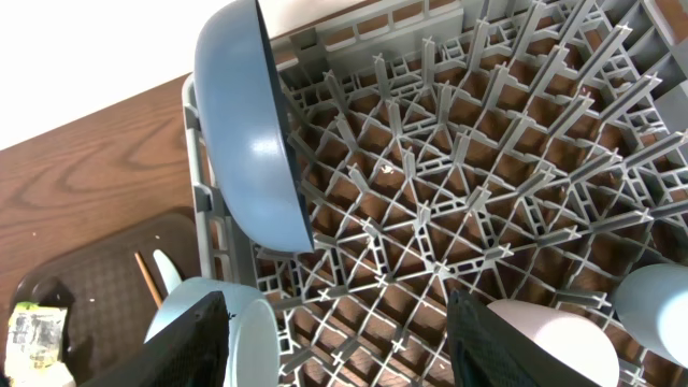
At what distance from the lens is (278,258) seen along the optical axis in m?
0.404

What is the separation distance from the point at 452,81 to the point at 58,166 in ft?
1.940

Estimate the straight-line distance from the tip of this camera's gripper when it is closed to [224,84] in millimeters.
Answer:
149

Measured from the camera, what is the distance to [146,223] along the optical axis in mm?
472

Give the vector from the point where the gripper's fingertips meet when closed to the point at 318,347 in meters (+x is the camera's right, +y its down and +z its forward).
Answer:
(-0.024, 0.136, 0.286)

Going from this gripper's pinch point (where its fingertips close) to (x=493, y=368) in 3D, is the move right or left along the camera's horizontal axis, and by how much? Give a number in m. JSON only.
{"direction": "right", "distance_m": 0.033}

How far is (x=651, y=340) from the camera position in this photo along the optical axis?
9.96 inches

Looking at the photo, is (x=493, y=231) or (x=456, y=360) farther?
(x=493, y=231)

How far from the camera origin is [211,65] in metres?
0.198

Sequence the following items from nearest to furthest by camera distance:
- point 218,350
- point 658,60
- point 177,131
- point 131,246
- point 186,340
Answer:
point 186,340 → point 218,350 → point 658,60 → point 131,246 → point 177,131

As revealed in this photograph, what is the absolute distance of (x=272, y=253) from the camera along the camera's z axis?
1.344 feet

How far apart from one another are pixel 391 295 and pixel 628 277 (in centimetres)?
21.3

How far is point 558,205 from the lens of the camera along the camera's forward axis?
1.131ft

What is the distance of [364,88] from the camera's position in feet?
1.407

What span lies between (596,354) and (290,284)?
28.7 centimetres

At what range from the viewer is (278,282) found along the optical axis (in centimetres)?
39.9

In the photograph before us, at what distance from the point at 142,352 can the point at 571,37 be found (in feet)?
1.549

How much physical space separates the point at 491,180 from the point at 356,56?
0.209 meters

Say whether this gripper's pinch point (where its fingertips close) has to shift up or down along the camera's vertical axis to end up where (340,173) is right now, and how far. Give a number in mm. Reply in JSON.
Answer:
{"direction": "up", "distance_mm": 56}

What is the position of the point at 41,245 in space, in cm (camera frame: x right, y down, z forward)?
(-44.0, 8.0, 50.7)

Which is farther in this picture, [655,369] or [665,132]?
[665,132]

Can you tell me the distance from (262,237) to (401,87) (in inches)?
10.74

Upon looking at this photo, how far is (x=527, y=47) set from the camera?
0.389 metres

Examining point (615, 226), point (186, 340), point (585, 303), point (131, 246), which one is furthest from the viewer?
point (131, 246)

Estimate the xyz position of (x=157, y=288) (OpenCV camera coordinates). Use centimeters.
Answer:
(-23.5, 12.4, 44.4)

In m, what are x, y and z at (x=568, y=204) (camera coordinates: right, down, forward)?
(0.232, 0.014, 0.354)

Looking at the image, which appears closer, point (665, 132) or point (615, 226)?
point (615, 226)
